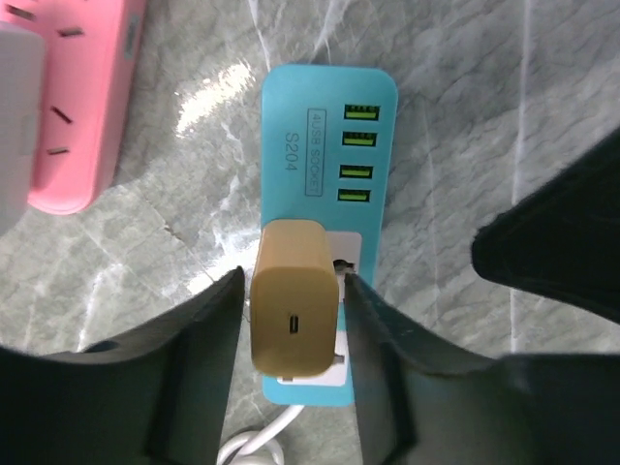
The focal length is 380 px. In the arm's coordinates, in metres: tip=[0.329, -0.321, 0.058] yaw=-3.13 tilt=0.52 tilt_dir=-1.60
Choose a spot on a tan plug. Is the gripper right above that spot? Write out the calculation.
Tan plug: at (294, 291)
Spot straight below the gripper: (293, 279)
Gap right in the image ≈ 0.001 m
Gap up in the image ≈ 0.013 m (as if seen from straight overhead; perspective puts the point's pixel below the landing spot)
Image right, in the arm's axes = (cos(yaw), sin(yaw)) = (cos(-3.13), sin(-3.13)) = (-1.000, -0.012)
Image up, in the arm's axes = (-sin(yaw), cos(yaw)) = (0.012, -1.000)
Move = gap right × image right + gap up × image up = 0.001 × (-1.000, -0.012) + 0.013 × (0.012, -1.000) = (-0.001, -0.013) m
New position = tip + move = (0.329, -0.321) + (-0.001, -0.013) = (0.328, -0.334) m
Distance to move = √((-0.001)² + (-0.013)²) = 0.013 m
Lined up (within 0.02 m)? 0.013 < 0.02, so yes
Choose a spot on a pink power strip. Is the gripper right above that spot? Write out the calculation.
Pink power strip: at (91, 36)
Spot straight below the gripper: (293, 279)
Gap right in the image ≈ -0.067 m
Gap up in the image ≈ 0.087 m
Image right, in the arm's axes = (cos(yaw), sin(yaw)) = (cos(-3.13), sin(-3.13)) = (-1.000, -0.012)
Image up, in the arm's axes = (-sin(yaw), cos(yaw)) = (0.012, -1.000)
Move = gap right × image right + gap up × image up = -0.067 × (-1.000, -0.012) + 0.087 × (0.012, -1.000) = (0.068, -0.086) m
New position = tip + move = (0.329, -0.321) + (0.068, -0.086) = (0.397, -0.407) m
Distance to move = √(0.068² + (-0.086)²) = 0.110 m
Lined up (within 0.02 m)? 0.110 ≥ 0.02, so no
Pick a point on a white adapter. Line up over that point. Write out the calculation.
White adapter: at (22, 47)
Spot straight below the gripper: (293, 279)
Gap right in the image ≈ -0.076 m
Gap up in the image ≈ 0.081 m
Image right, in the arm's axes = (cos(yaw), sin(yaw)) = (cos(-3.13), sin(-3.13)) = (-1.000, -0.012)
Image up, in the arm's axes = (-sin(yaw), cos(yaw)) = (0.012, -1.000)
Move = gap right × image right + gap up × image up = -0.076 × (-1.000, -0.012) + 0.081 × (0.012, -1.000) = (0.077, -0.080) m
New position = tip + move = (0.329, -0.321) + (0.077, -0.080) = (0.406, -0.401) m
Distance to move = √(0.077² + (-0.080)²) = 0.111 m
Lined up before the move (within 0.02 m)? 0.111 ≥ 0.02, so no
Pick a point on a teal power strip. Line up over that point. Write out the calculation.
Teal power strip: at (327, 115)
Spot straight below the gripper: (293, 279)
Gap right in the image ≈ 0.013 m
Gap up in the image ≈ 0.061 m
Image right, in the arm's axes = (cos(yaw), sin(yaw)) = (cos(-3.13), sin(-3.13)) = (-1.000, -0.012)
Image up, in the arm's axes = (-sin(yaw), cos(yaw)) = (0.012, -1.000)
Move = gap right × image right + gap up × image up = 0.013 × (-1.000, -0.012) + 0.061 × (0.012, -1.000) = (-0.012, -0.061) m
New position = tip + move = (0.329, -0.321) + (-0.012, -0.061) = (0.317, -0.382) m
Distance to move = √((-0.012)² + (-0.061)²) = 0.062 m
Lined up before the move (within 0.02 m)? 0.062 ≥ 0.02, so no
